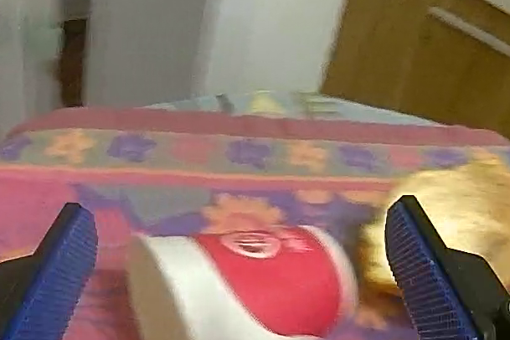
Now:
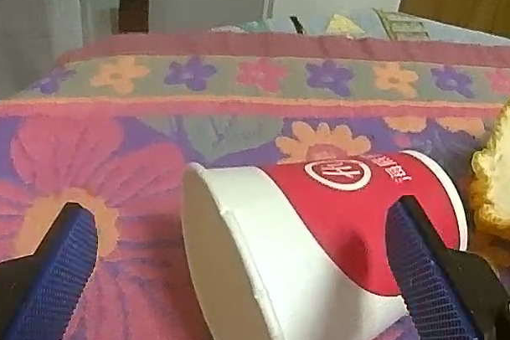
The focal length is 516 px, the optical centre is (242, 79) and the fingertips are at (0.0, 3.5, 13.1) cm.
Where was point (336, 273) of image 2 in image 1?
[251, 322]
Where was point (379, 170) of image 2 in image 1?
[285, 242]
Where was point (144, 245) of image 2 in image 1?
[96, 293]
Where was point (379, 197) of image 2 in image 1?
[285, 264]
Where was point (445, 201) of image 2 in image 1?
[334, 267]
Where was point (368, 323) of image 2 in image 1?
out of view
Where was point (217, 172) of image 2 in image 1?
[154, 239]
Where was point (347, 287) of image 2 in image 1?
[260, 332]
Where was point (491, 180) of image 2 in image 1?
[378, 246]
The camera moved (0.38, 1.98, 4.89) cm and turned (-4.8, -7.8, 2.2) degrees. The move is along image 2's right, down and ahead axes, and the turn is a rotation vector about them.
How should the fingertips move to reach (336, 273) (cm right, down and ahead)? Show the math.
In image 1: (251, 322)
Lens distortion: too large to triangulate
Depth ≈ 12.7 cm
Right of the camera ≈ 2.5 cm
Down from the camera ≈ 5.1 cm
From the fingertips = (right, down, depth) - fingertips = (2.5, 5.1, 12.7) - (0.0, 3.5, 13.1) = (2.5, 1.6, -0.4) cm
Would the fingertips close on that exact spot? maybe
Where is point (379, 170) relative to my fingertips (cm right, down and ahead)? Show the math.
In image 1: (285, 242)
Lens distortion: too large to triangulate
Depth ≈ 15.2 cm
Right of the camera ≈ 4.2 cm
Down from the camera ≈ 2.8 cm
From the fingertips = (right, down, depth) - fingertips = (4.2, 2.8, 15.2) - (0.0, 3.5, 13.1) = (4.2, -0.7, 2.1) cm
Would the fingertips close on that exact spot? no
